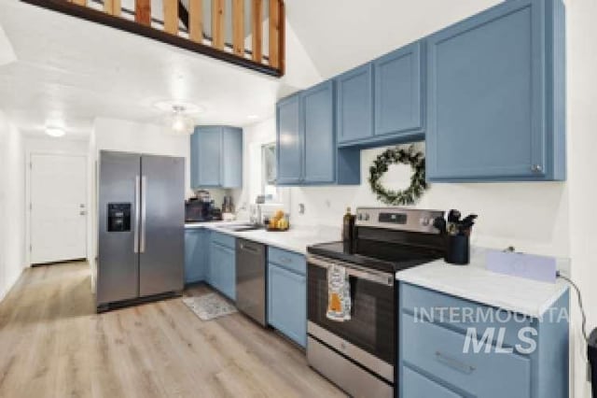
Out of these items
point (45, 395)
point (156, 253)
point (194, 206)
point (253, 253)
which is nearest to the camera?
point (45, 395)

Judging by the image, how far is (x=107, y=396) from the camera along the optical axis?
199cm

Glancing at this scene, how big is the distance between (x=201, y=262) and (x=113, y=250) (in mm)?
1164

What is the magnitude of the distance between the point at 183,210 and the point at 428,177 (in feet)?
9.99

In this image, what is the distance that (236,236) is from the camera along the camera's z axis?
331cm

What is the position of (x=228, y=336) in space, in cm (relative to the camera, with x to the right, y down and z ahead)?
(-65, 128, 279)

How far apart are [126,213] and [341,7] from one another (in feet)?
10.2

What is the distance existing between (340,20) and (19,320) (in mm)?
4327

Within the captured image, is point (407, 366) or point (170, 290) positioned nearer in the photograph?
point (407, 366)

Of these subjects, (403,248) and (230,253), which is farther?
(230,253)

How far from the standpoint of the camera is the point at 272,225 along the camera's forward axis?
3.48 m

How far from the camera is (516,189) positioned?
1.74 meters

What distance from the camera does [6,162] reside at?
13.0 feet

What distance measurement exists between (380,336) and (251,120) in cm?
338

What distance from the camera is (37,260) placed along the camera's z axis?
551 centimetres

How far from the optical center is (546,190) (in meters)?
1.62

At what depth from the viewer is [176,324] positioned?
305 centimetres

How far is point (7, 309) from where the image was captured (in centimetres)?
345

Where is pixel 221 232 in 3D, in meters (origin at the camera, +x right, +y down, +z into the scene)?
(-0.94, 0.41, 3.68)

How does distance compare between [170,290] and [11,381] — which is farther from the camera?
[170,290]

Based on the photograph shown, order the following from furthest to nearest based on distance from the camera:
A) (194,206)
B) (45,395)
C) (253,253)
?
(194,206)
(253,253)
(45,395)

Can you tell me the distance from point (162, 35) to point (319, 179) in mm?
1624

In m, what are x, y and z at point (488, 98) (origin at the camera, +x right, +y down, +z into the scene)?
(0.99, -0.53, 1.58)
